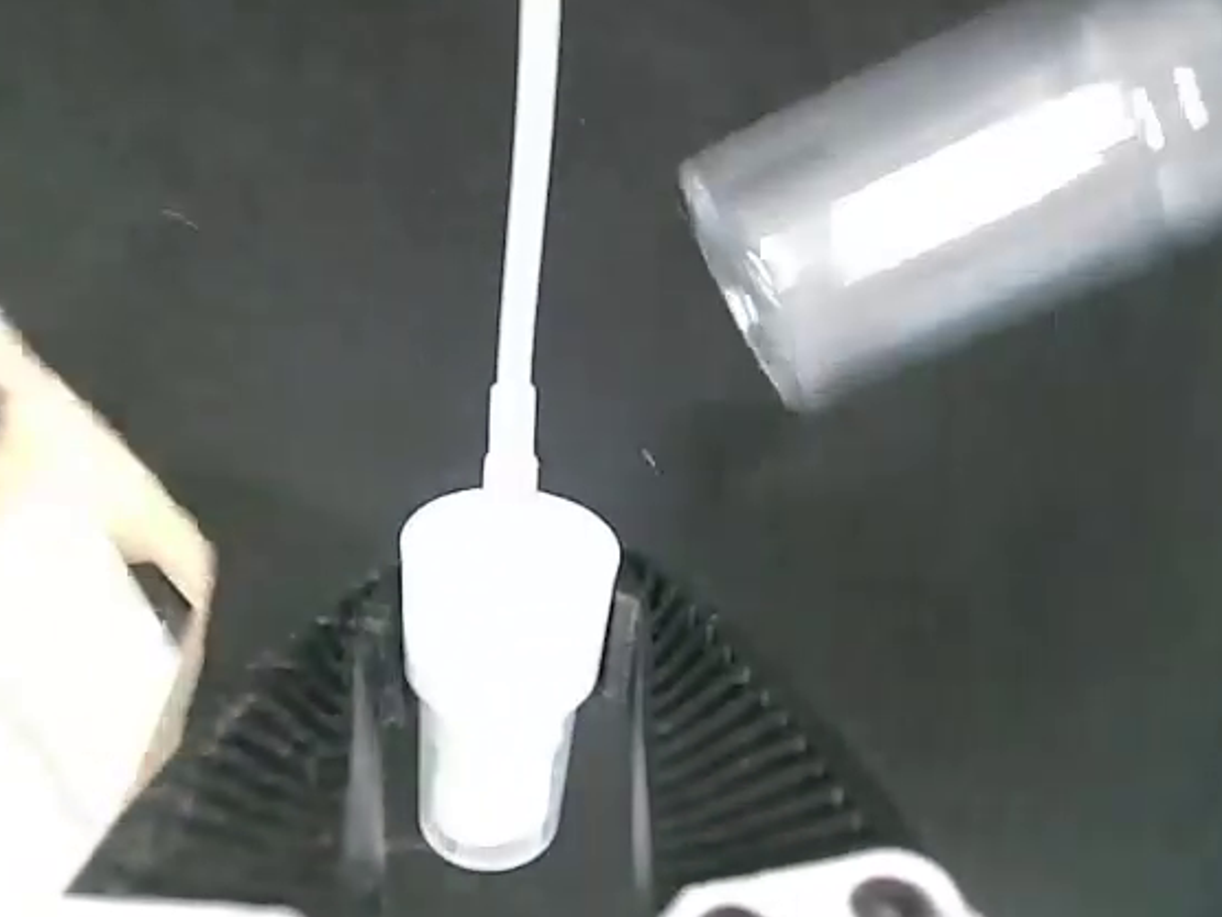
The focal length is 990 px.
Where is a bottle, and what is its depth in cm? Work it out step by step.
Pixel: (983, 177)
Edges: (963, 27), (1076, 285)
Span in the image = √((1076 − 963)² + (285 − 27)²) = 282 px
Physical span ≈ 5.7 cm
Depth = focal length × physical span ÷ span in the image = 990 × 5.7 ÷ 282 = 20.0 cm
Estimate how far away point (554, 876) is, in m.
0.256
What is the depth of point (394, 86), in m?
0.179
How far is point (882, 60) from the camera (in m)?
0.182
